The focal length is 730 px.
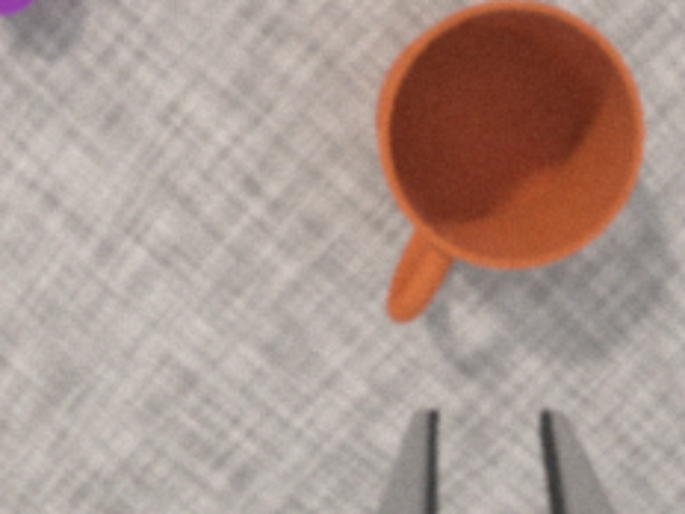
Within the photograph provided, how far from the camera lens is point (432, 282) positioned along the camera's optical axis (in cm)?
24.0

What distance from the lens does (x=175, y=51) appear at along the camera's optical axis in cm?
29.0

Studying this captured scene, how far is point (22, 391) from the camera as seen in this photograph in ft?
1.084

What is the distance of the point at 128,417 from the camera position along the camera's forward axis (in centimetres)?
33.1

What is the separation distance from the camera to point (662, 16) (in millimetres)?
278

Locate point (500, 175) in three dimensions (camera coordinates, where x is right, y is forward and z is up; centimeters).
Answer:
(6.5, 29.4, 3.4)

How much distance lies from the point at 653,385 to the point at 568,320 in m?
0.057

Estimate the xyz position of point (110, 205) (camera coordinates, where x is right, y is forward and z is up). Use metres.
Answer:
(-0.101, 0.306, 0.023)

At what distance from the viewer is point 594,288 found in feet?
1.014

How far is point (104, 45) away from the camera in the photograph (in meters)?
0.290

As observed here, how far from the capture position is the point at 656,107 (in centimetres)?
28.8
